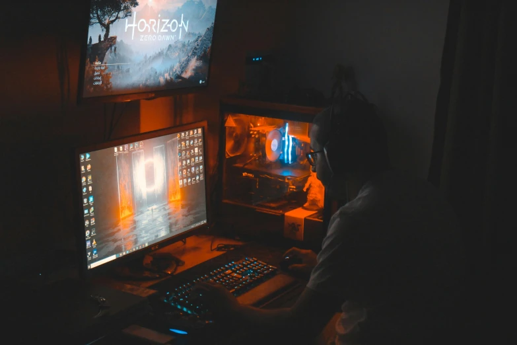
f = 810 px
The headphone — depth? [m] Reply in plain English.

I'd estimate 2.04 meters.

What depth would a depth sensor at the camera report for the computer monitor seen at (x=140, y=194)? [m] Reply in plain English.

It's roughly 2.37 meters from the lens.

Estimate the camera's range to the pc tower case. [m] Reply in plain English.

Around 2.86 meters.

